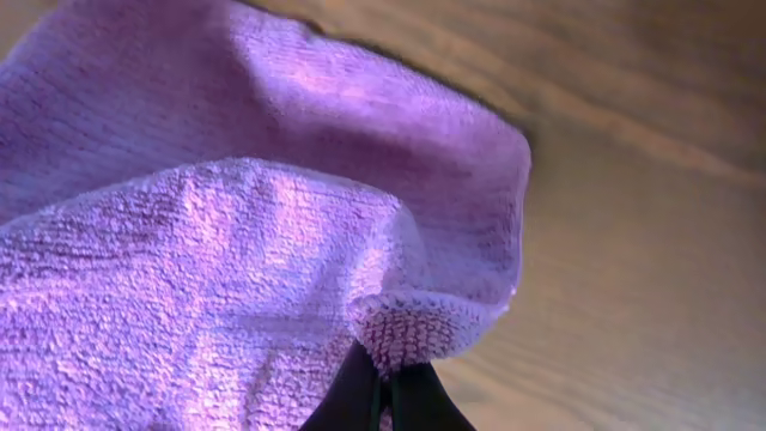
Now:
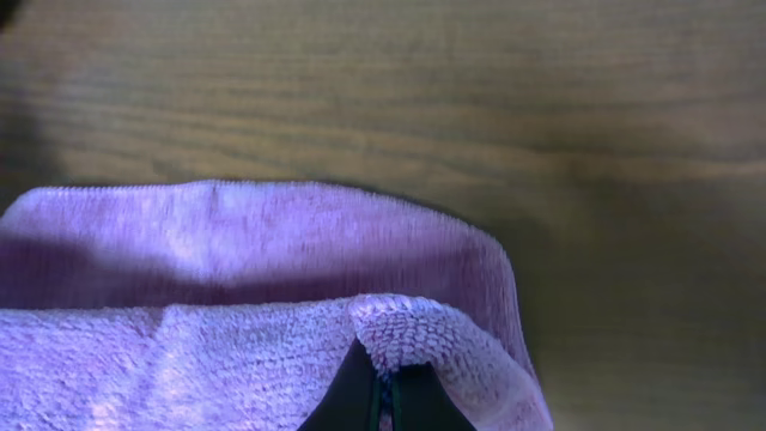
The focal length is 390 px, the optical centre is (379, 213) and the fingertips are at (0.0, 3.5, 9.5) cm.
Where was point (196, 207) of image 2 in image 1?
[287, 38]
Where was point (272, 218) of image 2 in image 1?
[352, 69]
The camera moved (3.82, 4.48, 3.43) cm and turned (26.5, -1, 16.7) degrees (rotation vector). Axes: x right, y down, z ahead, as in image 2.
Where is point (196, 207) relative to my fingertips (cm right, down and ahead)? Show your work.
In image 1: (287, 38)
Lens distortion: small
Corrected for the turn = (287, 38) rotated by (-26.5, 1, -16.7) degrees = (283, 256)
Disparity in x = 283 − 196 = 87 px
Pixels from centre = 283 − 379 = -96 px
Depth = (focal length × move right − pixels from centre × move ahead) ÷ disparity = (390 × 3.82 − (-96) × 3.43) ÷ 87 = (1489.8 − (-329.28)) ÷ 87 = 1819.08 ÷ 87 = 20.9 cm
Right of the camera = (x − centre x) × depth ÷ focal length = (196 − 379) × 20.9 ÷ 390 = -9.8 cm
Down from the camera = (y − centre y) × depth ÷ focal length = (207 − 213) × 20.9 ÷ 390 = -0.3 cm
Offset = (right, down, depth) − fingertips = (-9.8, -0.3, 20.9) − (0.0, 3.5, 9.5) = (-9.8, -3.8, 11.4) cm
Between the fingers? no
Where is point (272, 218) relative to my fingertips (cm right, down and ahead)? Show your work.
In image 1: (352, 69)
Lens distortion: small
Corrected for the turn = (352, 69) rotated by (-26.5, 1, -16.7) degrees = (348, 265)
Disparity in x = 348 − 272 = 76 px
Pixels from centre = 348 − 379 = -31 px
Depth = (focal length × move right − pixels from centre × move ahead) ÷ disparity = (390 × 3.82 − (-31) × 3.43) ÷ 76 = (1489.8 − (-106.33)) ÷ 76 = 1596.13 ÷ 76 = 21.0 cm
Right of the camera = (x − centre x) × depth ÷ focal length = (272 − 379) × 21.0 ÷ 390 = -5.8 cm
Down from the camera = (y − centre y) × depth ÷ focal length = (218 − 213) × 21.0 ÷ 390 = 0.3 cm
Offset = (right, down, depth) − fingertips = (-5.8, 0.3, 21.0) − (0.0, 3.5, 9.5) = (-5.8, -3.2, 11.5) cm
Between the fingers? no
